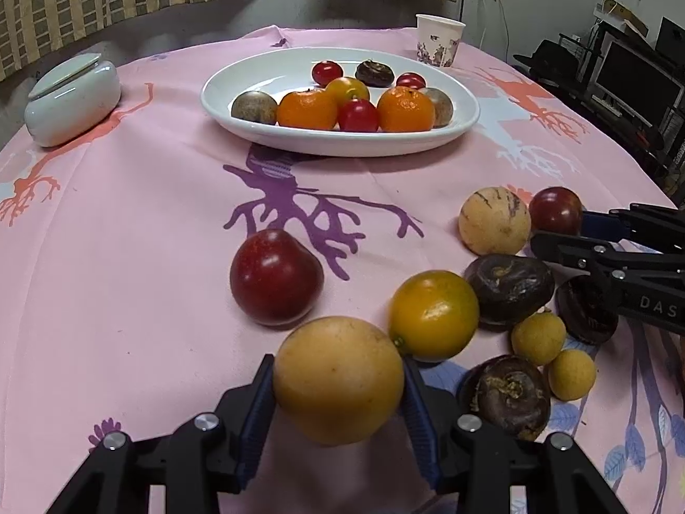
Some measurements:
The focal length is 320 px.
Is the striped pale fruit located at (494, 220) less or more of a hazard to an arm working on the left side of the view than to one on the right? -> Less.
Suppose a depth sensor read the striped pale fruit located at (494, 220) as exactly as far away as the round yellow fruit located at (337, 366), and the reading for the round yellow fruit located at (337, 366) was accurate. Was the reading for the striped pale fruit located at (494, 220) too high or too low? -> Too low.
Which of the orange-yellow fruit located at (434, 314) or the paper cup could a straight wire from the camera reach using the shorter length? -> The orange-yellow fruit.
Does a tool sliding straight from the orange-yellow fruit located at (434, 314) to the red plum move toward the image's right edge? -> No.
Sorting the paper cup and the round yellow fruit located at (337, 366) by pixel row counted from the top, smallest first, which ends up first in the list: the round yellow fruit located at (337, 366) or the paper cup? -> The paper cup.
